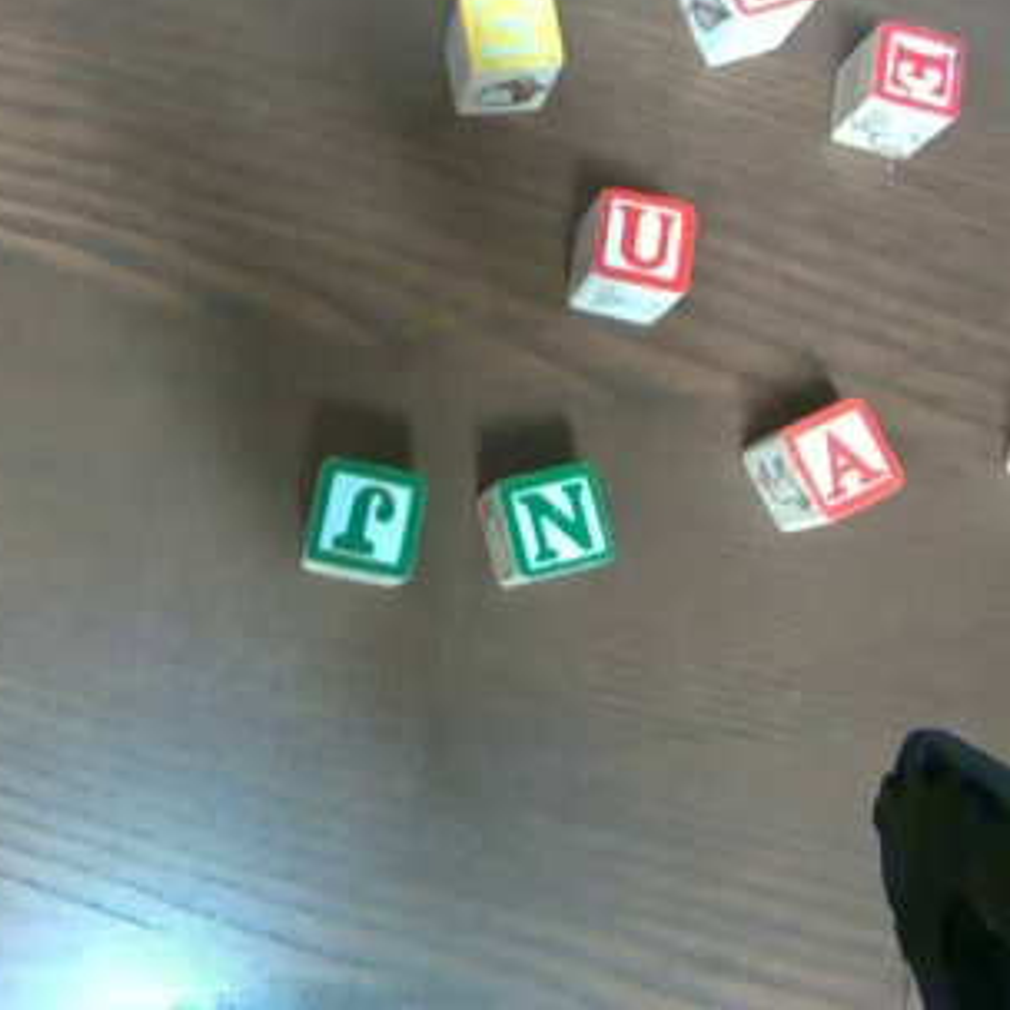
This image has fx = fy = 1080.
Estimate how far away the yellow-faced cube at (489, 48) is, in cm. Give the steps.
Real size: about 3.6 cm
Edges: (448, 51), (561, 44)
Size in pixels = sqrt((561 - 448)^2 + (51 - 44)^2) = 113 px
Depth = focal length * real size / size in pixels = 1080 * 3.6 / 113 = 34.4 cm
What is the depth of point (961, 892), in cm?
7.9
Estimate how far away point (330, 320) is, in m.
0.350
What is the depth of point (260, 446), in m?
0.338
